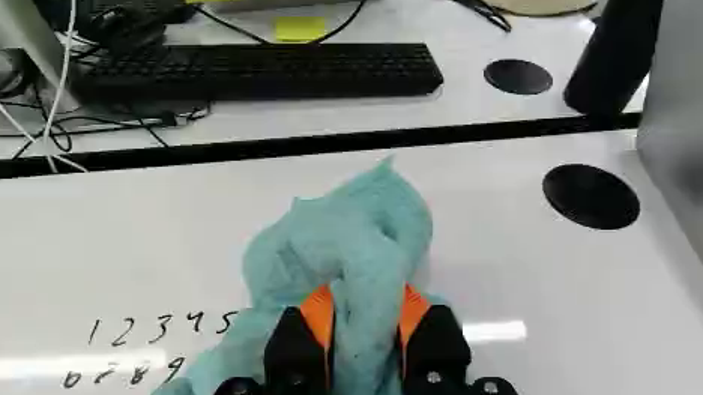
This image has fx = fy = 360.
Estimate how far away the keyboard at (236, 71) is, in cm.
43.2
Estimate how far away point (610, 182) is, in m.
0.363
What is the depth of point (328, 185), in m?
0.365
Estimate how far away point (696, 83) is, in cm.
26.3
